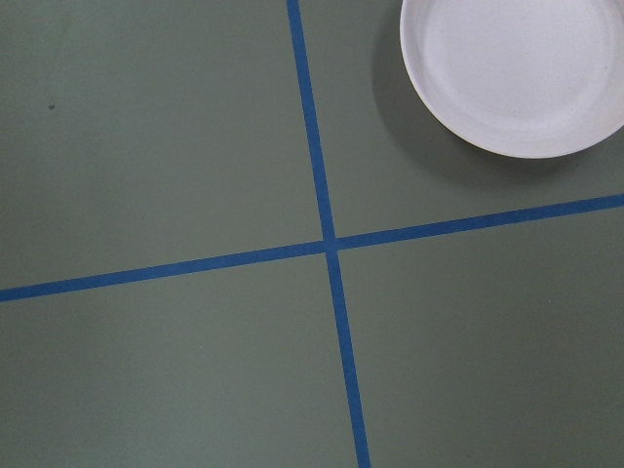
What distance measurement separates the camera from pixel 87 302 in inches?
15.13

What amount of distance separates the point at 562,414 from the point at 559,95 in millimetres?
255

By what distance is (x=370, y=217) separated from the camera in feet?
1.219

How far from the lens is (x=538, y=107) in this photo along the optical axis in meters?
0.360

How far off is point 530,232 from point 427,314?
10.6cm

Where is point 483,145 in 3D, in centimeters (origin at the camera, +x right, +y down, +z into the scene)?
(12.8, -6.7, 33.8)

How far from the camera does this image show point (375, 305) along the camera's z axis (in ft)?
1.214

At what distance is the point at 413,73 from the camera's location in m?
0.343

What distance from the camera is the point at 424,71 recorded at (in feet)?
1.175

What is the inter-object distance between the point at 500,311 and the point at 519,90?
17.8cm

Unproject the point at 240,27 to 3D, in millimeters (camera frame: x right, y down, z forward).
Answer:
(-60, -176, 381)

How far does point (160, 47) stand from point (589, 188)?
0.373 m

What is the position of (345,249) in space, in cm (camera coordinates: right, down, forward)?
(2.8, 1.1, 37.2)

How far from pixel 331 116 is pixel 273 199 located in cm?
8.4

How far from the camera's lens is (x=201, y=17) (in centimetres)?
38.4

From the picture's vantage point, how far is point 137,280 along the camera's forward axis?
382 mm

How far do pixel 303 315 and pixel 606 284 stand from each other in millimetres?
244

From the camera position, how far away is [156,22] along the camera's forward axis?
386mm
